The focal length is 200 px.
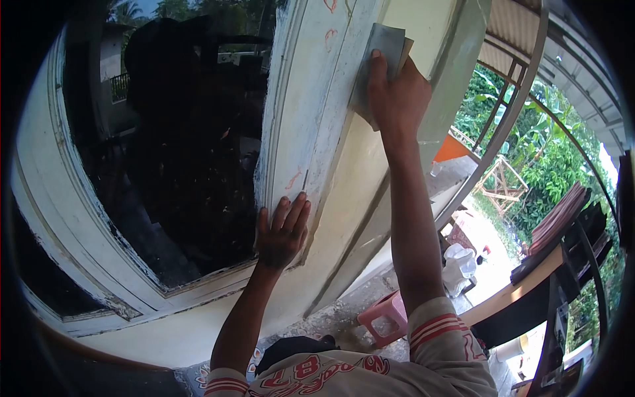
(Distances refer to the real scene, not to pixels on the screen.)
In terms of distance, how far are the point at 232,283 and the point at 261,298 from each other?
0.404ft

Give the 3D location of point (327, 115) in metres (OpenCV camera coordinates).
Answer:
(0.007, -0.124, 0.274)

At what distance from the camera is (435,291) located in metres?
0.27

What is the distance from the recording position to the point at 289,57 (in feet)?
0.59

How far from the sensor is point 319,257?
624 mm

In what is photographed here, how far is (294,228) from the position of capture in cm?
37.1

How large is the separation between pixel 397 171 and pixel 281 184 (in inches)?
6.98

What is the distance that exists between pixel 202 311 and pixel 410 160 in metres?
0.59

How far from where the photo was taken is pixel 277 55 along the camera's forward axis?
18.0cm

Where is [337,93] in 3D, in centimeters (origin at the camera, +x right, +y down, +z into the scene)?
(2.0, -15.0, 25.3)

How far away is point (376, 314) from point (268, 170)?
1517 mm

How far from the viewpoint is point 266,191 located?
32.1cm

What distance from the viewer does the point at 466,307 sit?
1.70 meters

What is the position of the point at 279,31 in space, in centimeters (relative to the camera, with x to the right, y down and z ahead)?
(-4.6, -18.2, 15.7)

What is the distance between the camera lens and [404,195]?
26.4 cm

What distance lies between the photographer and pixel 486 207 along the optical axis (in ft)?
14.06

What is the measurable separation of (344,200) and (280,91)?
30.4 centimetres
